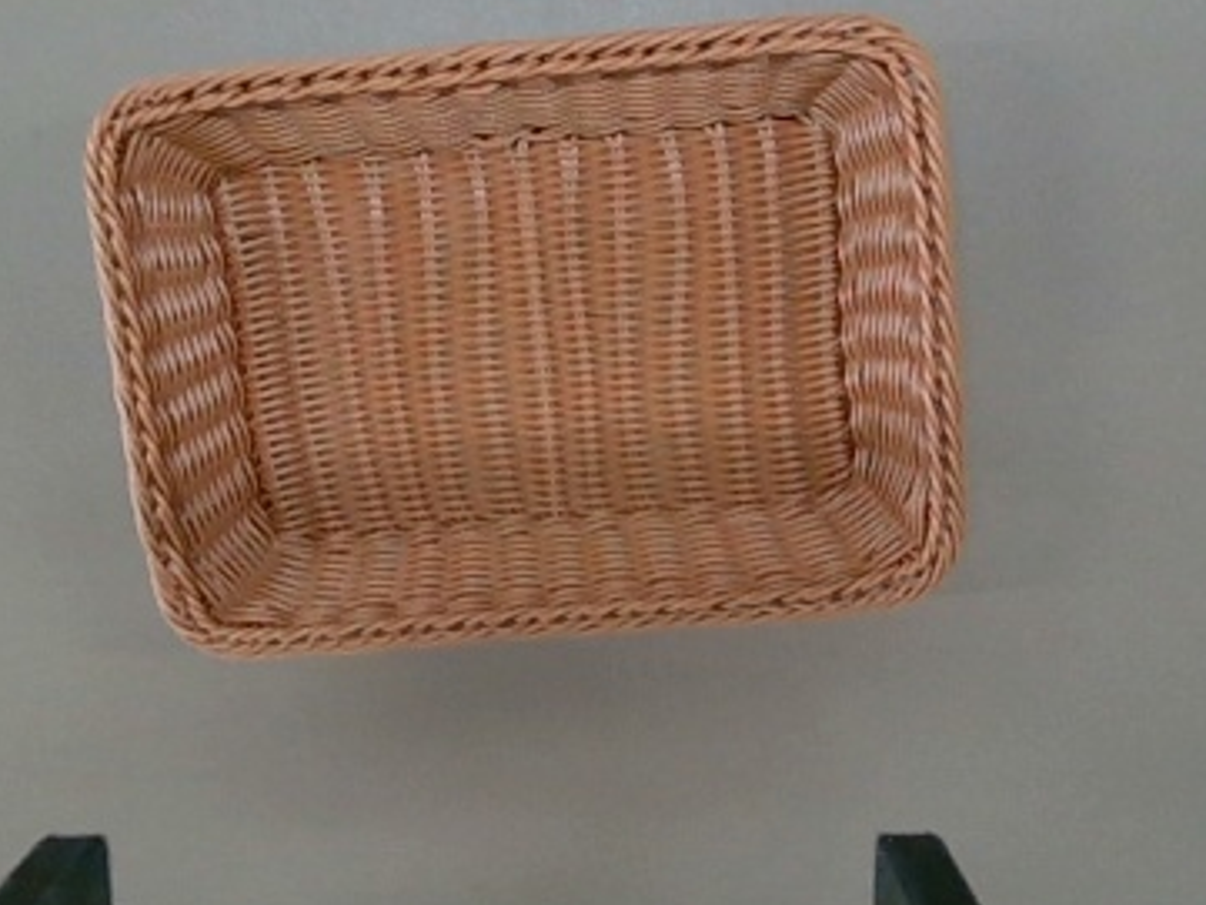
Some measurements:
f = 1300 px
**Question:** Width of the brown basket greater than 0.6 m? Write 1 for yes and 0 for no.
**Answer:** 0

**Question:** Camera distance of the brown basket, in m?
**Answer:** 0.582 m

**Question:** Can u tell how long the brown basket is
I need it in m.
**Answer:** 0.340 m

